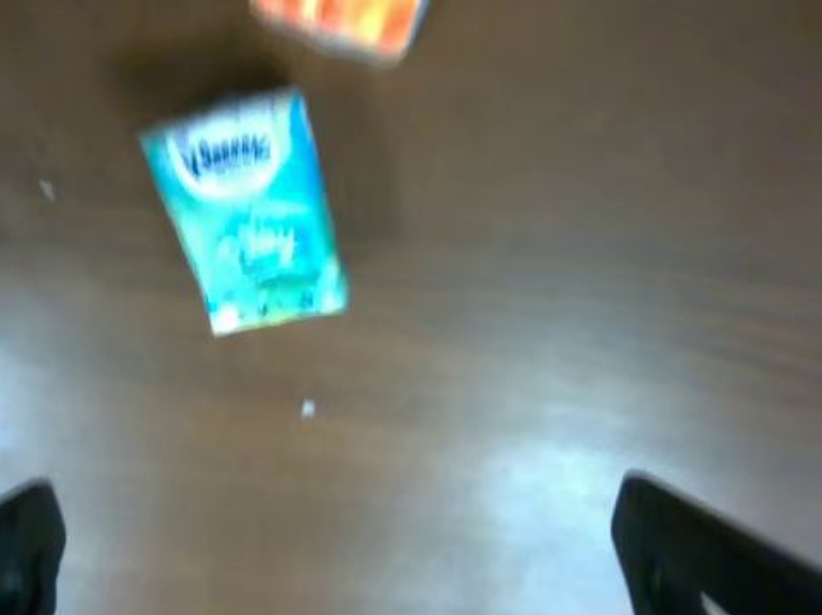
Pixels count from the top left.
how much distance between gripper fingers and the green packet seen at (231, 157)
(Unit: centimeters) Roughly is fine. Approx. 13cm
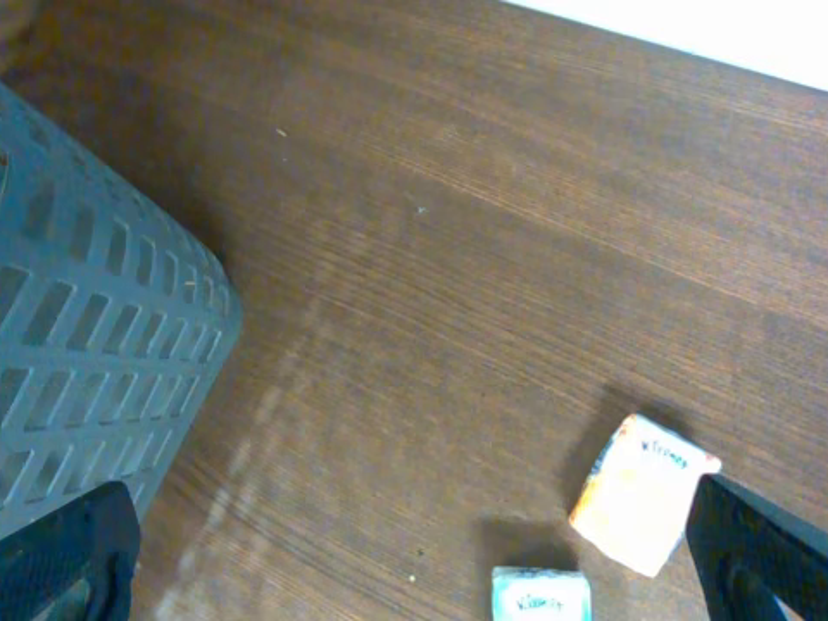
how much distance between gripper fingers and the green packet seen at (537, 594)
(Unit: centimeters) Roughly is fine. Approx. 26cm
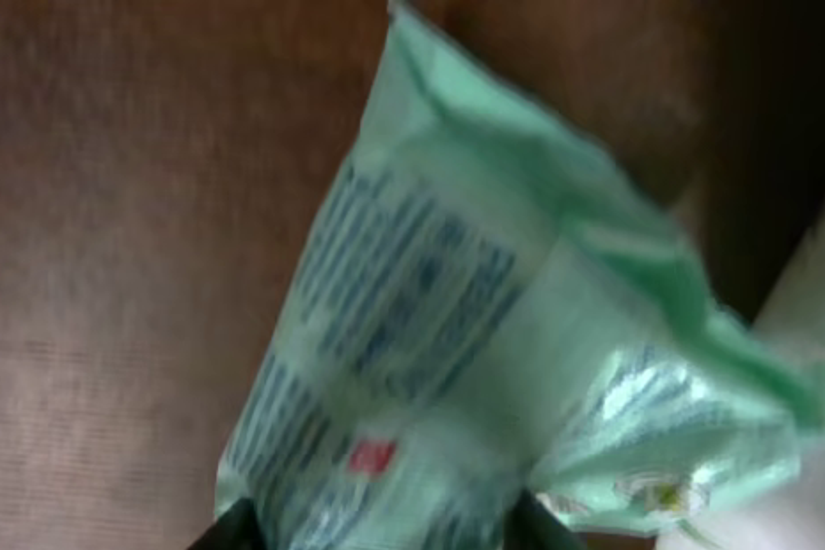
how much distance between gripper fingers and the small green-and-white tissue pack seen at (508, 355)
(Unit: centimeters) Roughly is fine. Approx. 4cm
